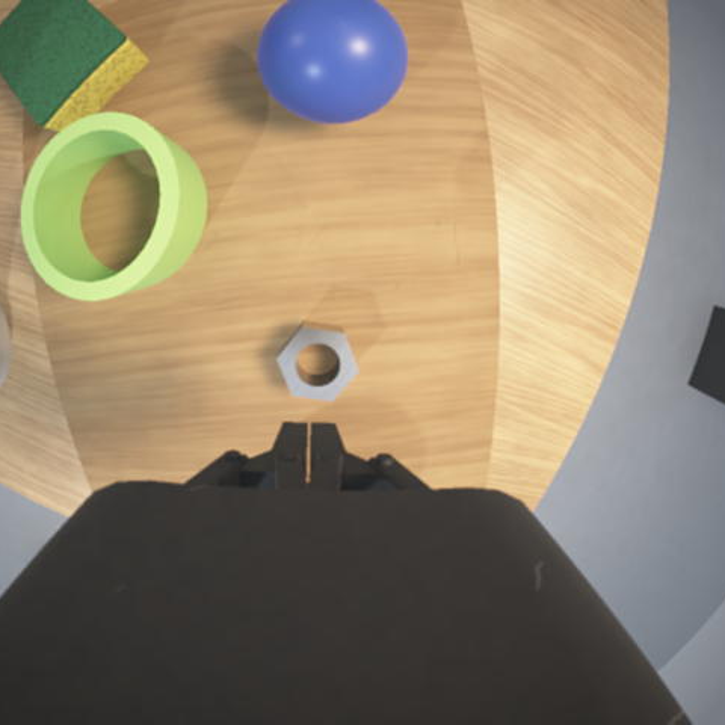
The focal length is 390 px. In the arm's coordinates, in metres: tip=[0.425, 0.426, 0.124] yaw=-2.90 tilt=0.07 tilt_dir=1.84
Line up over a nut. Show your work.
Nut: at (323, 381)
Where the gripper would land: (310, 361)
Gap right in the image ≈ 0.008 m
Gap up in the image ≈ -0.008 m
Image right, in the arm's axes = (cos(yaw), sin(yaw)) = (cos(-2.90), sin(-2.90)) = (-0.971, -0.239)
Image up, in the arm's axes = (-sin(yaw), cos(yaw)) = (0.239, -0.971)
Move = gap right × image right + gap up × image up = 0.008 × (-0.971, -0.239) + (-0.008) × (0.239, -0.971) = (-0.010, 0.006) m
Target = tip + move = (0.425, 0.426) + (-0.010, 0.006) = (0.415, 0.432) m
Length of the move = √((-0.010)² + 0.006²) = 0.012 m
Lined up already (within 0.02 m)? 0.012 < 0.02, so yes
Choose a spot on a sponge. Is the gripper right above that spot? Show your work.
Sponge: at (62, 59)
Where the gripper would land: (310, 361)
Gap right in the image ≈ -0.141 m
Gap up in the image ≈ 0.182 m
Image right, in the arm's axes = (cos(yaw), sin(yaw)) = (cos(-2.90), sin(-2.90)) = (-0.971, -0.239)
Image up, in the arm's axes = (-sin(yaw), cos(yaw)) = (0.239, -0.971)
Move = gap right × image right + gap up × image up = -0.141 × (-0.971, -0.239) + 0.182 × (0.239, -0.971) = (0.180, -0.143) m
Target = tip + move = (0.425, 0.426) + (0.180, -0.143) = (0.605, 0.283) m
Length of the move = √(0.180² + (-0.143)²) = 0.230 m
Lined up (within 0.02 m)? 0.230 ≥ 0.02, so no
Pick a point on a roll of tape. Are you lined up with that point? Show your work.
Roll of tape: at (67, 191)
Where the gripper would land: (310, 361)
Gap right in the image ≈ -0.142 m
Gap up in the image ≈ 0.104 m
Image right, in the arm's axes = (cos(yaw), sin(yaw)) = (cos(-2.90), sin(-2.90)) = (-0.971, -0.239)
Image up, in the arm's axes = (-sin(yaw), cos(yaw)) = (0.239, -0.971)
Move = gap right × image right + gap up × image up = -0.142 × (-0.971, -0.239) + 0.104 × (0.239, -0.971) = (0.163, -0.067) m
Target = tip + move = (0.425, 0.426) + (0.163, -0.067) = (0.588, 0.359) m
Length of the move = √(0.163² + (-0.067)²) = 0.176 m
Lined up (within 0.02 m)? 0.176 ≥ 0.02, so no
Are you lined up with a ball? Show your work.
Ball: at (333, 58)
Where the gripper would land: (310, 361)
Gap right in the image ≈ 0.006 m
Gap up in the image ≈ 0.145 m
Image right, in the arm's axes = (cos(yaw), sin(yaw)) = (cos(-2.90), sin(-2.90)) = (-0.971, -0.239)
Image up, in the arm's axes = (-sin(yaw), cos(yaw)) = (0.239, -0.971)
Move = gap right × image right + gap up × image up = 0.006 × (-0.971, -0.239) + 0.145 × (0.239, -0.971) = (0.029, -0.142) m
Target = tip + move = (0.425, 0.426) + (0.029, -0.142) = (0.454, 0.284) m
Length of the move = √(0.029² + (-0.142)²) = 0.145 m
Lined up (within 0.02 m)? 0.145 ≥ 0.02, so no
